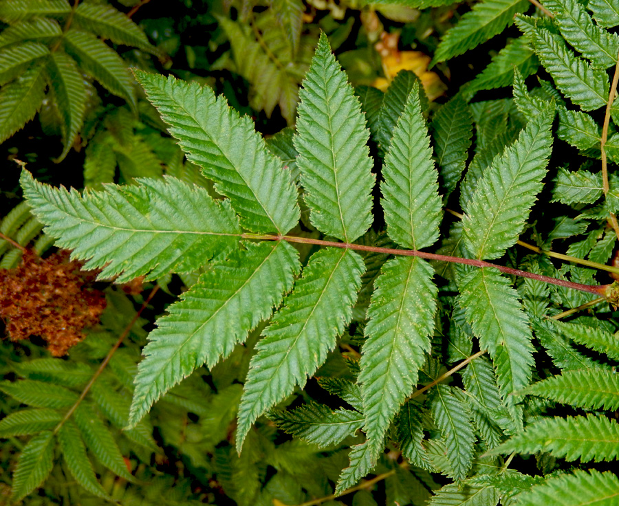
The distance from the camera to the green leaflet at (136, 225) is sixteen centimetres.
The distance from the camera to the green plant stem at (433, 258) comes out to seventeen centimetres.
In camera coordinates, pixel (267, 350) has a depth of sixteen centimetres.
The depth of pixel (389, 333) is sixteen centimetres.
The green plant stem at (433, 258) and the green leaflet at (136, 225) sit about nine centimetres from each other.
The Euclidean distance from pixel (389, 333) to pixel (164, 88) measures ten centimetres.
